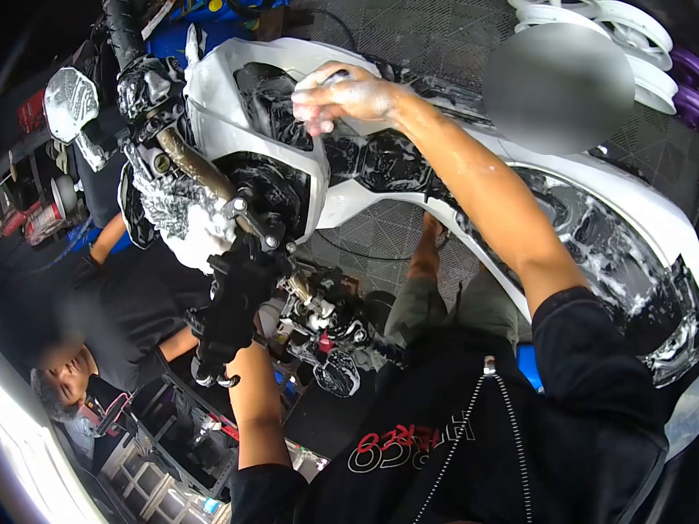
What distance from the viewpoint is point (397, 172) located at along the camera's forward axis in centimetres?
61.5

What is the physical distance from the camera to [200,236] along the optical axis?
0.945 ft

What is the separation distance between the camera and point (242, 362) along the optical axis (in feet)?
1.15

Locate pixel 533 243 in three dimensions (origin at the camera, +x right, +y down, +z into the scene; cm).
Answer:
(20.0, -2.1, 24.4)

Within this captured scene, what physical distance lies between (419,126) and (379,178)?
1.182ft

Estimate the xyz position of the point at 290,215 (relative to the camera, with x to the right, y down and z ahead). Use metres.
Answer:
(-0.080, -0.062, 0.350)

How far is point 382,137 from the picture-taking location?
558mm

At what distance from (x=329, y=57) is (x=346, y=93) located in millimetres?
348

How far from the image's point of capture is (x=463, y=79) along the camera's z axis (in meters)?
0.89

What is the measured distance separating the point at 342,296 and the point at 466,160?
0.24 metres

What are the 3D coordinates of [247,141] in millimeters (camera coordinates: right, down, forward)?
(-130, -149, 297)

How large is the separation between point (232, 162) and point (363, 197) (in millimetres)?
370

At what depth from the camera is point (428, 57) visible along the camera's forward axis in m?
0.90

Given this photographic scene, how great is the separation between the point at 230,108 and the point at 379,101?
7.60 inches

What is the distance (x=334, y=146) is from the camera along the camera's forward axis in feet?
1.86

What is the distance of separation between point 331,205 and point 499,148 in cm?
43.7

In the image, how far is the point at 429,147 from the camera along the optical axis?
28.0cm

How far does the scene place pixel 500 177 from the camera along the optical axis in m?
0.25
